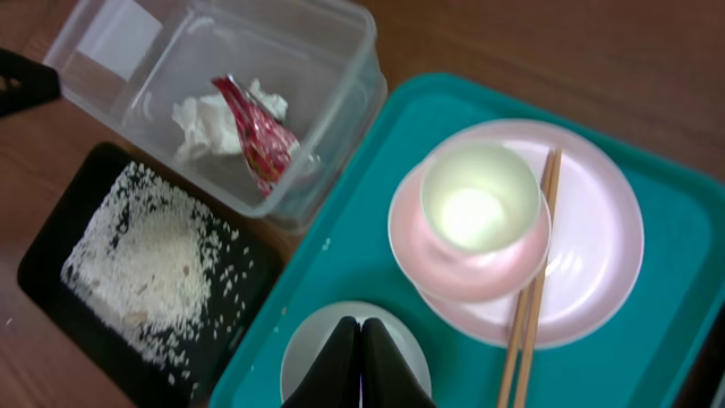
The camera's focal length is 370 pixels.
**Measured horizontally, which side edge of the photo is a longer distance from the teal plastic tray @ x=623, y=367: right or left?**
left

**From the camera's view, which way should the gripper move to reach the red wrapper @ x=270, y=143: right or left?**
left

